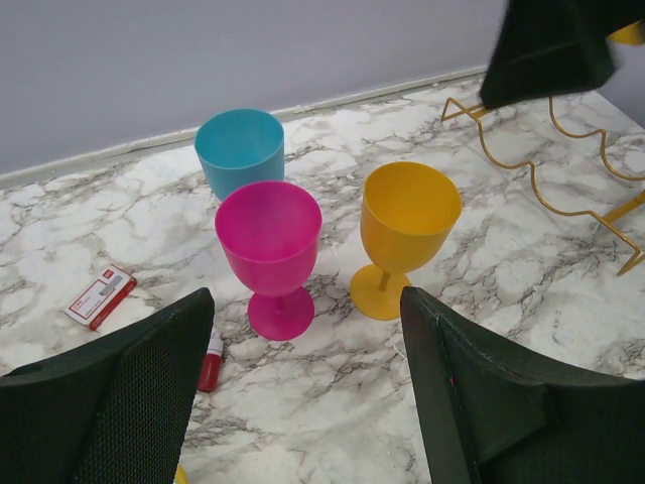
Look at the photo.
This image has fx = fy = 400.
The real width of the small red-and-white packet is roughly 3.9 cm.
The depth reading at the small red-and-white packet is 43.1 cm.
